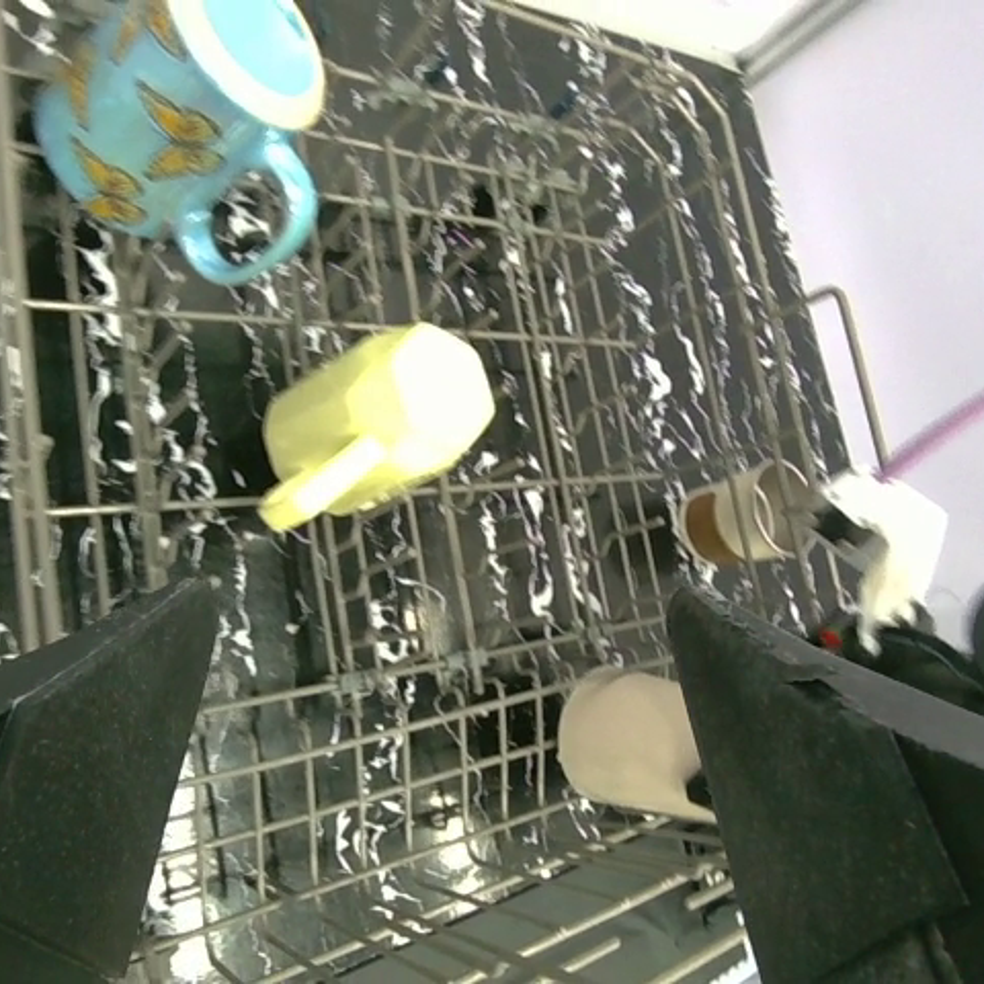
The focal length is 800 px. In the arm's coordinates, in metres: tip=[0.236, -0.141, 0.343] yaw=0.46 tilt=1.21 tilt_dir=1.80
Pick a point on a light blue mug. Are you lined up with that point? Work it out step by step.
Light blue mug: pixel (183, 97)
Where the gripper would land if lowered vertically: (122, 679)
Gap right in the image ≈ -0.032 m, ignoring height (the point only appears right of the landing spot because of the viewpoint)
Gap up in the image ≈ 0.227 m
Image right, in the arm's axes = (cos(yaw), sin(yaw)) = (cos(0.46), sin(0.46)) = (0.896, 0.444)
Image up, in the arm's axes = (-sin(yaw), cos(yaw)) = (-0.444, 0.896)
Move = gap right * image right + gap up * image up = -0.032 * (0.896, 0.444) + 0.227 * (-0.444, 0.896) = (-0.129, 0.189) m
New position = tip + move = (0.236, -0.141) + (-0.129, 0.189) = (0.107, 0.048) m
Length of the move = sqrt((-0.129)^2 + 0.189^2) = 0.229 m
Lined up (within 0.02 m)? 0.229 >= 0.02, so no
